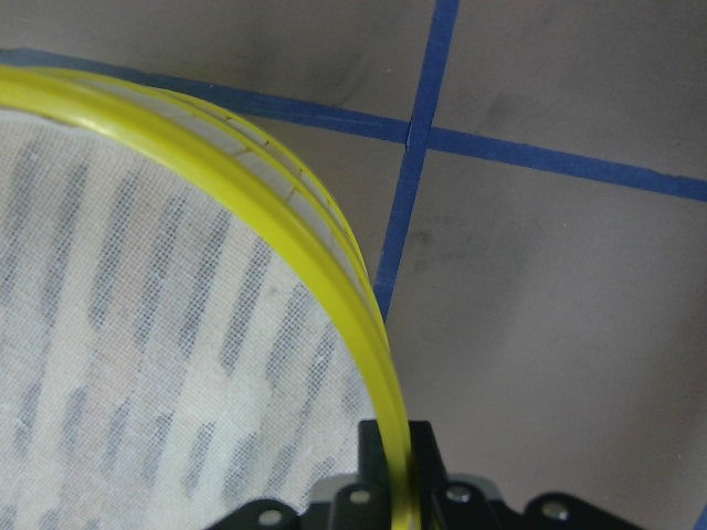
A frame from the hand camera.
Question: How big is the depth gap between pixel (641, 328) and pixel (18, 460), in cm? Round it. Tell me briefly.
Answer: That's about 11cm.

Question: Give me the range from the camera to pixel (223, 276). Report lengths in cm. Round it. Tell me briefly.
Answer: 15cm.

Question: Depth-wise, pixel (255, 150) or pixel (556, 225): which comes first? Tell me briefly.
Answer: Pixel (255, 150) sits closer.

